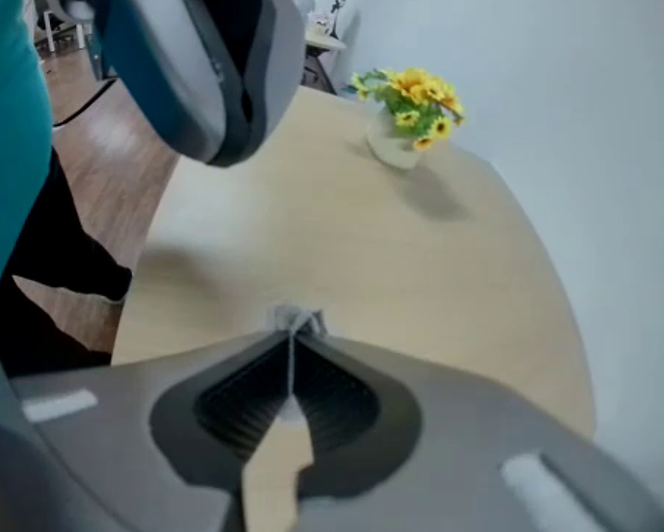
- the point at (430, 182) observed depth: 16.6 inches
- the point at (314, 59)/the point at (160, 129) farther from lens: The point at (314, 59)
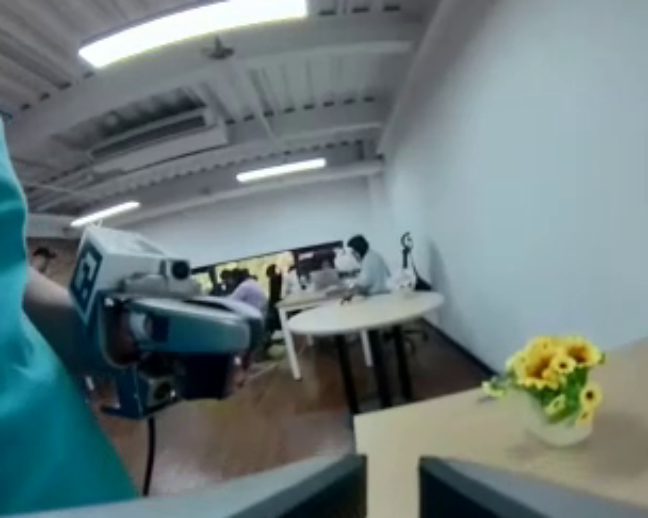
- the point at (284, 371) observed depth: 130.7 inches
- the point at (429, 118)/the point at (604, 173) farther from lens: The point at (429, 118)
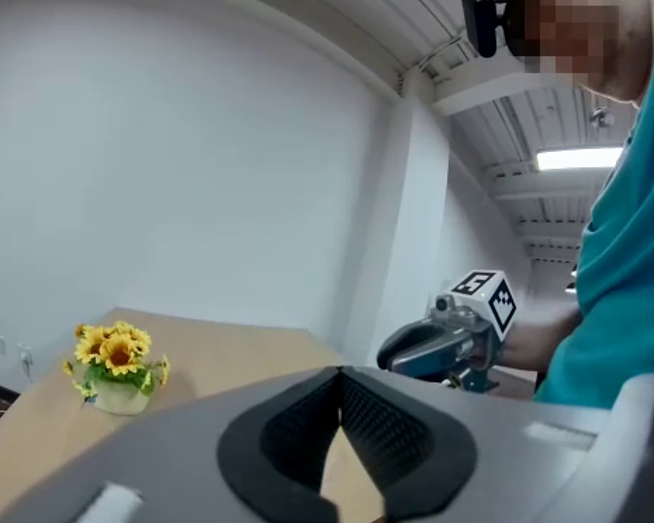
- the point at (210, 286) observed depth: 37.9 inches
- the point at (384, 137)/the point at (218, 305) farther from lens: The point at (384, 137)
